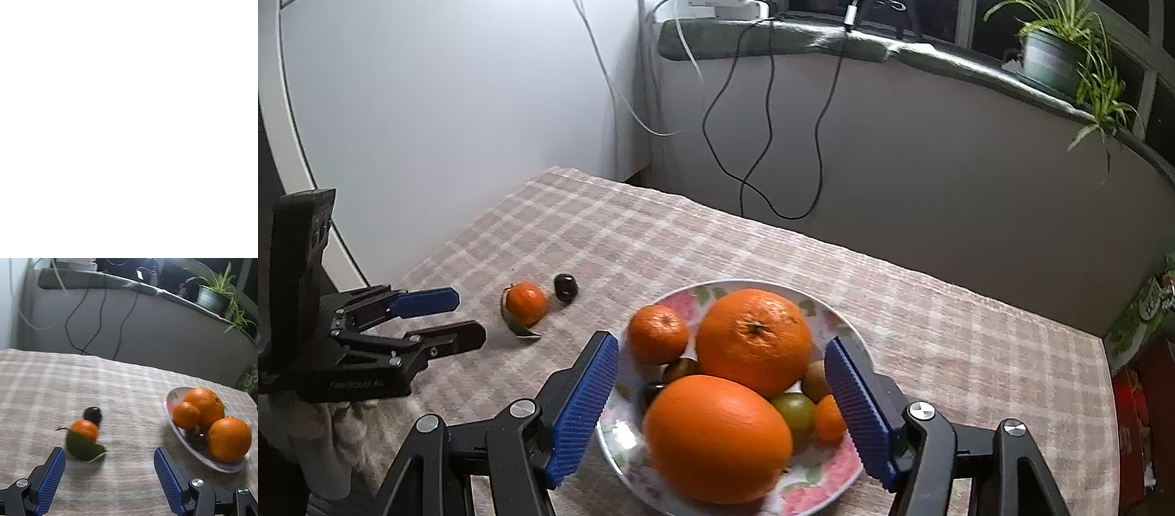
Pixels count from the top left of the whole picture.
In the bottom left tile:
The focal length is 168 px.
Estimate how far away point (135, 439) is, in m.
0.22
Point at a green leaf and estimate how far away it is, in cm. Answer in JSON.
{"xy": [82, 447], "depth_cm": 16.6}
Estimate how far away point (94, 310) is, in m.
0.50
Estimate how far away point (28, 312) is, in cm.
48.6
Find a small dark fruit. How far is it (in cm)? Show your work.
Location: (93, 414)
Edges: (85, 409), (102, 420)
Size in the image = √((102 - 85)² + (420 - 409)²) = 20 px
Actual size ≈ 2.5 cm
Distance from the camera = focal length · actual size / size in the image = 168 · 2.5 / 20 = 21.0 cm
